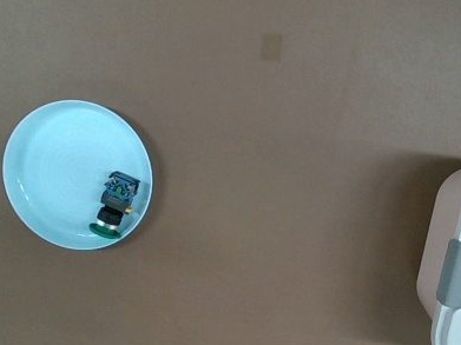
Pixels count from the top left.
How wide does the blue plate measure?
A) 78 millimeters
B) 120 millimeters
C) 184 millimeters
C
